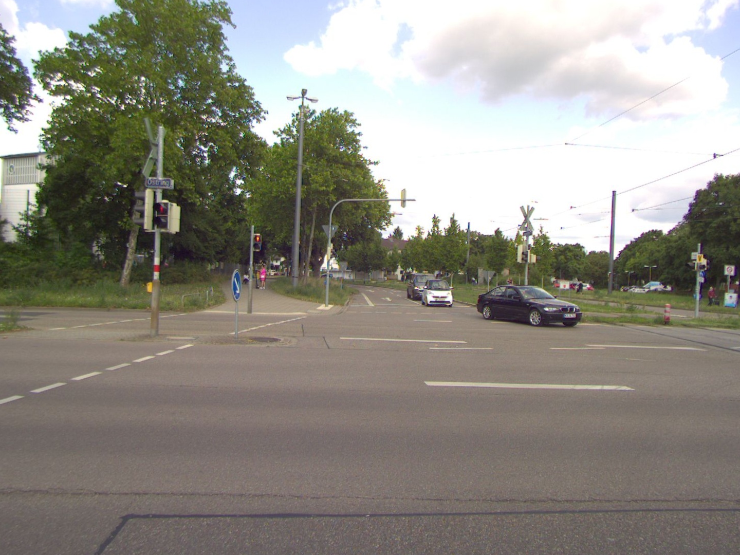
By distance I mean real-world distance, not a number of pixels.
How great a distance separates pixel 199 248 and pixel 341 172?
38.7 feet

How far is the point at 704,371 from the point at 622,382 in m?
2.43

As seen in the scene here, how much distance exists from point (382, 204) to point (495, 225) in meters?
13.5

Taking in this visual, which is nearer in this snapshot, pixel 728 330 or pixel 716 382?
pixel 716 382

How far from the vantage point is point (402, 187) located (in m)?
25.8

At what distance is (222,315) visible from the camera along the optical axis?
15633 millimetres

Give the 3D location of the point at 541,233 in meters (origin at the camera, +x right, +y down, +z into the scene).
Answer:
(16.08, -4.00, 49.23)

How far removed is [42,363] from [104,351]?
1.14 meters

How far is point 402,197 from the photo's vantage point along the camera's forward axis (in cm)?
2566

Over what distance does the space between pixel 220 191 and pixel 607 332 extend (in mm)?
36387

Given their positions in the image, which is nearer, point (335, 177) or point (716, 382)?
point (716, 382)

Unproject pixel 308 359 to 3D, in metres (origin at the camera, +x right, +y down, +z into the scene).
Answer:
(-1.03, 1.30, 8.27)

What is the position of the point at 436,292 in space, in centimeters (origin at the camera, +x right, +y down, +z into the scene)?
(380, 85, 2964)

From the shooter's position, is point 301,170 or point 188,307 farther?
point 301,170

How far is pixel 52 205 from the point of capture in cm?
2831

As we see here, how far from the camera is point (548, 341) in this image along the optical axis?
12.2 m

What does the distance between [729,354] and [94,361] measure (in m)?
12.4

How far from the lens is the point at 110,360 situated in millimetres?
7398

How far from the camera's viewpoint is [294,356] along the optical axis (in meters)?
8.47

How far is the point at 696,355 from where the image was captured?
10749mm

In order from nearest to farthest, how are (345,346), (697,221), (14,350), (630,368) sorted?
(14,350), (630,368), (345,346), (697,221)

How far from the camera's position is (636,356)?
33.5ft

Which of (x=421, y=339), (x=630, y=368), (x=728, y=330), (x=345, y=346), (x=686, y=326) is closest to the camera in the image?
(x=630, y=368)
